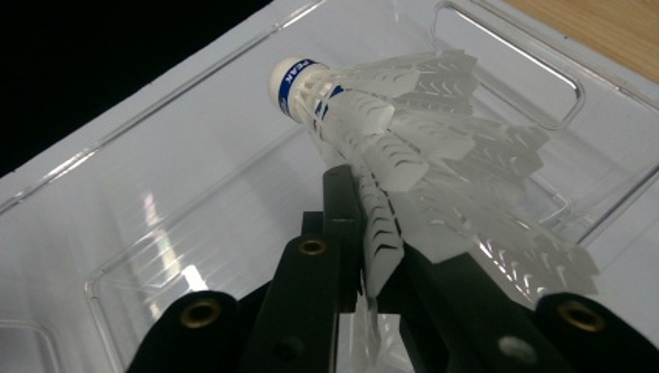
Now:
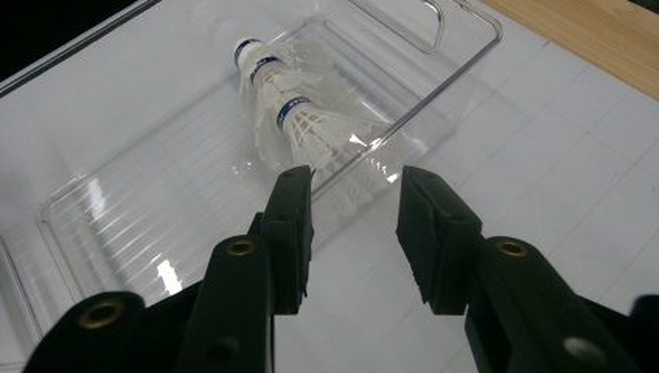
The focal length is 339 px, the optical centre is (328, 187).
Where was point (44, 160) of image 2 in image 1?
[96, 223]
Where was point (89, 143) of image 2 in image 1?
[142, 206]
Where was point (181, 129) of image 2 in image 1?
[241, 195]
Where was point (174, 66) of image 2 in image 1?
[233, 118]
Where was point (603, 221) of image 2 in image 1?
out of view
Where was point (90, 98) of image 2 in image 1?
[144, 153]
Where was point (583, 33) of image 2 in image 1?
out of view
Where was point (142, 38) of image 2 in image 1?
[198, 85]
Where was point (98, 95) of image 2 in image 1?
[152, 150]
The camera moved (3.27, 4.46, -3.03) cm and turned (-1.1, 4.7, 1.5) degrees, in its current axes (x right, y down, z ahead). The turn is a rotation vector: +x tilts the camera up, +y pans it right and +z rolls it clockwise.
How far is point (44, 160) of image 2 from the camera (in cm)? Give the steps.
Same point in image 1: (96, 223)
Lens distortion: small
Without the rotation = (96, 223) rotated by (1.1, -4.7, -1.5) degrees = (54, 225)
Parallax in y = 225 - 160 = 65 px
Pixels from centre = 225 - 187 = 38 px
Depth = (focal length * move down - pixels from centre * move ahead) / parallax = (339 * 4.46 - 38 * (-3.03)) / 65 = (1511.94 - (-115.14)) / 65 = 1627.08 / 65 = 25.0 cm
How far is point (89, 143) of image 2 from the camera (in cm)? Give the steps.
Same point in image 1: (142, 206)
Lens distortion: small
Without the rotation = (142, 206) rotated by (1.1, -4.7, -1.5) degrees = (105, 206)
Parallax in y = 206 - 143 = 63 px
Pixels from centre = 206 - 187 = 19 px
Depth = (focal length * move down - pixels from centre * move ahead) / parallax = (339 * 4.46 - 19 * (-3.03)) / 63 = (1511.94 - (-57.57)) / 63 = 1569.51 / 63 = 24.9 cm
